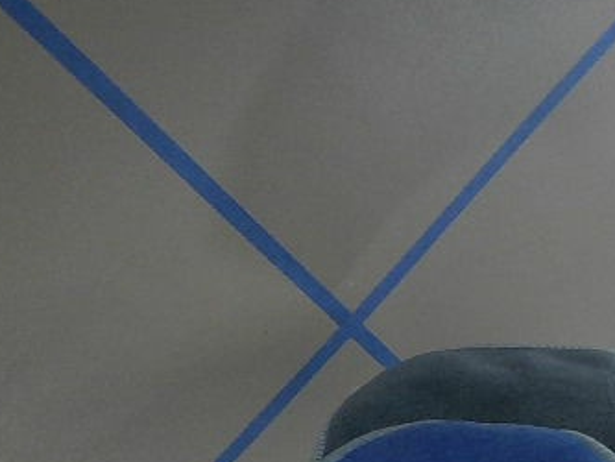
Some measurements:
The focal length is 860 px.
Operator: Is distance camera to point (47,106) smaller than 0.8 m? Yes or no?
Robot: Yes.
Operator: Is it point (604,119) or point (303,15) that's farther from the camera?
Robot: Point (604,119).
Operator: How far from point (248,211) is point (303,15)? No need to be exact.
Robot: 0.10 m.
